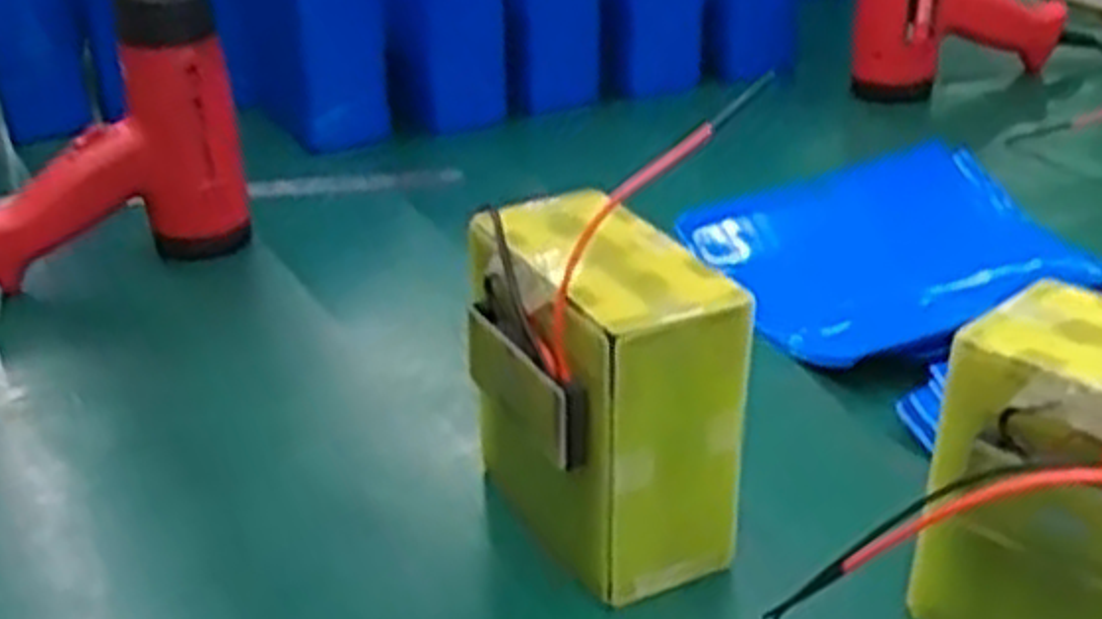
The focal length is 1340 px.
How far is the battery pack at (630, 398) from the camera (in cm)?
64.2
